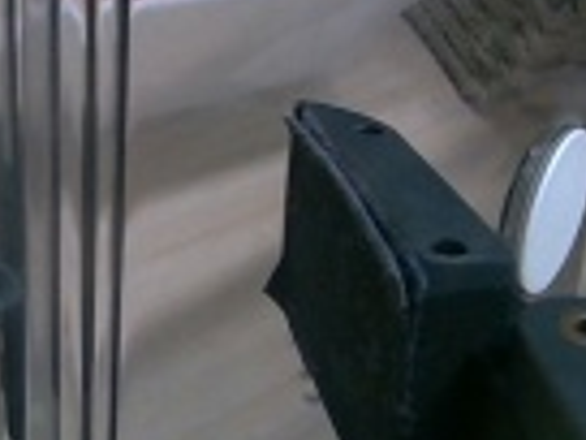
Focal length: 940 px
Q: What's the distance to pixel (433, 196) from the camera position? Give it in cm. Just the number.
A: 8.7
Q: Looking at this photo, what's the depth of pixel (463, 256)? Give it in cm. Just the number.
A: 7.7
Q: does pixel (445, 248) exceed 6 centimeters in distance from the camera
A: Yep.
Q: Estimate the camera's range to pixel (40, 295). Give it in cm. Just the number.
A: 8.0
